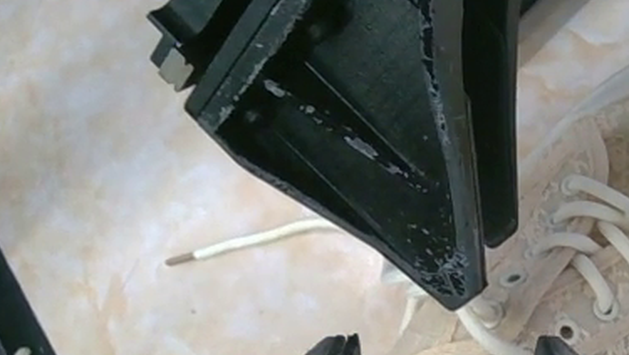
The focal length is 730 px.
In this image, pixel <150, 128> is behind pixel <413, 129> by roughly 26.8 cm.
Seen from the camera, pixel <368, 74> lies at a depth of 17.3 cm.
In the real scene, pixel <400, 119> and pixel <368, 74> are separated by 1.3 cm, point to point.
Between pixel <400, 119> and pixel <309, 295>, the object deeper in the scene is pixel <309, 295>.
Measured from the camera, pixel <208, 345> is 37.0 cm away.
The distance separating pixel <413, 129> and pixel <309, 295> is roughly 19.2 cm.
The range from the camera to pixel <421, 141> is 17.4 cm.
